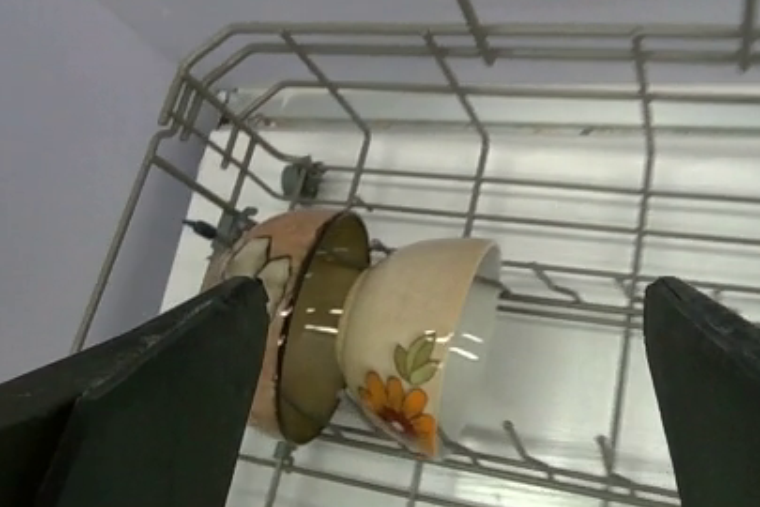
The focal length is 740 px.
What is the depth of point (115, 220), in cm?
54.4
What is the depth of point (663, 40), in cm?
36.2
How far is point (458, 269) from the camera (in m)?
0.349
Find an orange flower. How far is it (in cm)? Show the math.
Location: (400, 406)
Endpoints: (364, 382), (435, 428)
Size in pixels = √((435 − 364)² + (428 − 382)²) = 85 px
Real size ≈ 4.0 cm
Distance = focal length × real size ÷ size in pixels = 740 × 4.0 ÷ 85 = 34.8 cm
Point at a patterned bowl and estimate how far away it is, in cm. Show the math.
Location: (421, 312)
Endpoints: (398, 440), (431, 240)
Size in pixels = √((431 − 398)² + (440 − 240)²) = 203 px
Real size ≈ 9.8 cm
Distance = focal length × real size ÷ size in pixels = 740 × 9.8 ÷ 203 = 35.7 cm
